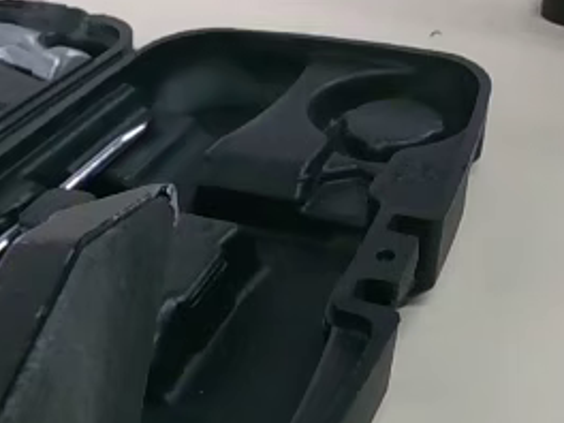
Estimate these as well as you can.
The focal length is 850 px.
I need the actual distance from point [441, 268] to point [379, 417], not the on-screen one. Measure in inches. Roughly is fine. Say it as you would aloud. two inches
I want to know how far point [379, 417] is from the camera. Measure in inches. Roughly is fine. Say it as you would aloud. eight inches
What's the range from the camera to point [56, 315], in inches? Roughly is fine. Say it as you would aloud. three inches
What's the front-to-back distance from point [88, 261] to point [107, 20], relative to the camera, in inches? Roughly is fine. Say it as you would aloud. eleven inches
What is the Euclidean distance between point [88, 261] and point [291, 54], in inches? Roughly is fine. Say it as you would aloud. ten inches
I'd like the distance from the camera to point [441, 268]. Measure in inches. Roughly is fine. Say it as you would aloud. nine inches
